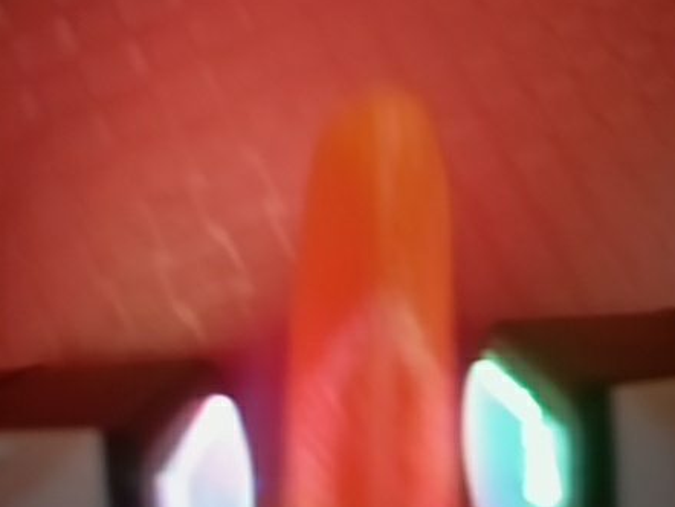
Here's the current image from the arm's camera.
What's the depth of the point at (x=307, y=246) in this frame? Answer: 7 centimeters
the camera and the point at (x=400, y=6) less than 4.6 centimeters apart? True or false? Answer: false
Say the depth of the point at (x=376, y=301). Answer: 7 centimeters
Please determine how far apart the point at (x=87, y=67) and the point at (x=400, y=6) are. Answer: 5 centimeters
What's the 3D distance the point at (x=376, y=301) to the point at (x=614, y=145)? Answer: 4 centimeters
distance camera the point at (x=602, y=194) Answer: 7 centimeters
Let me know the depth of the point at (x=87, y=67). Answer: 7 centimeters
